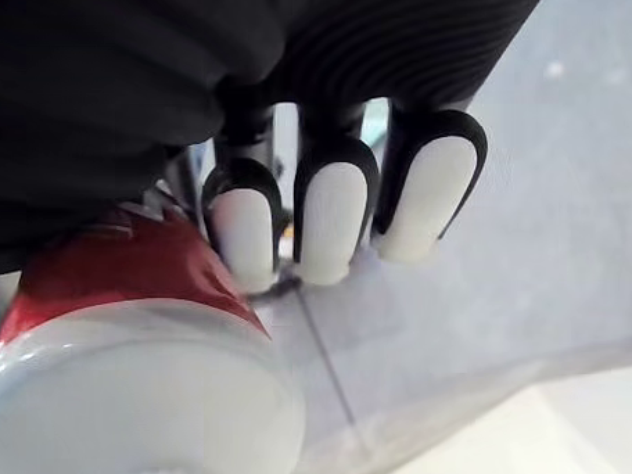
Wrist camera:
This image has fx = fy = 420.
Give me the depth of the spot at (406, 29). 7.3 cm.
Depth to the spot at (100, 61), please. The depth is 4.8 cm.
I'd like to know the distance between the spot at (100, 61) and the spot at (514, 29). approx 7.1 cm
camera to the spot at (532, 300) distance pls Depth: 42.5 cm.
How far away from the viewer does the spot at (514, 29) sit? Close to 8.2 cm.
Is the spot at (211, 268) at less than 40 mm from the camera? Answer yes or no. no
